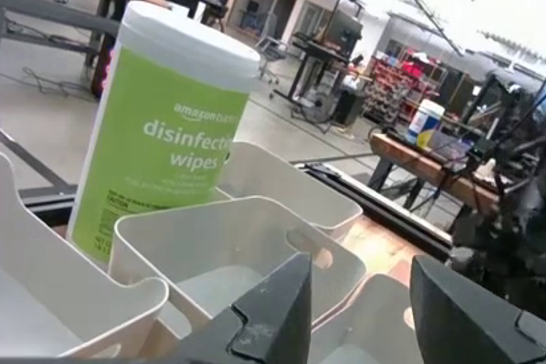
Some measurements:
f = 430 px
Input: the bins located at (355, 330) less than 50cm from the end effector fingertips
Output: yes
